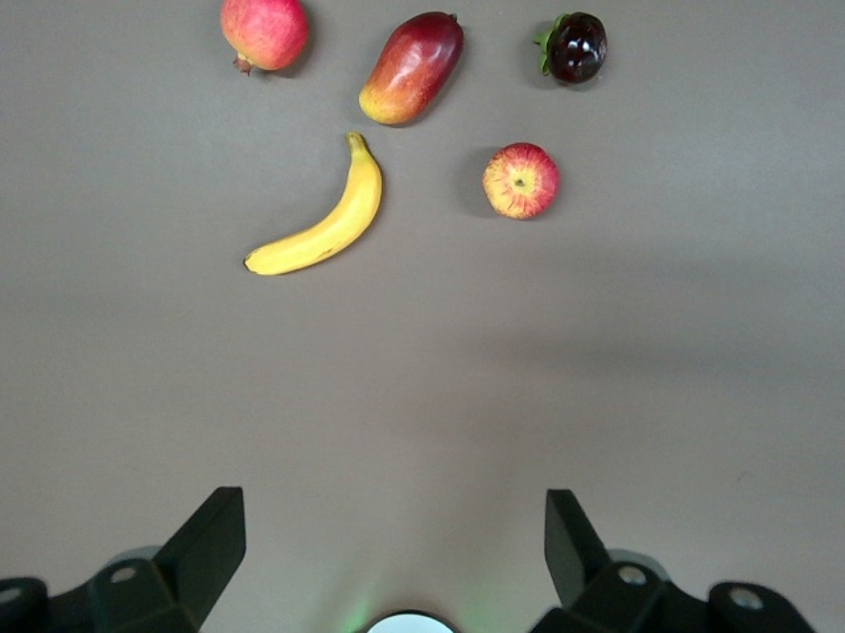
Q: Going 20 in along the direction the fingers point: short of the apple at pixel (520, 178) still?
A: No
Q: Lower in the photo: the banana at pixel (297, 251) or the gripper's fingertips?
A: In the photo, the gripper's fingertips appear lower than the banana at pixel (297, 251).
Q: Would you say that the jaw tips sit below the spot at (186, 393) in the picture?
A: Yes.
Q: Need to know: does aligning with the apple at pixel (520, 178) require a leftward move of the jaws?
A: No
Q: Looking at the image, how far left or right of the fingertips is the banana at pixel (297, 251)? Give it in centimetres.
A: Around 13.0 cm to the left.
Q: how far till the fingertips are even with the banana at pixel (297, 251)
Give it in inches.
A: 15.7 in ahead.
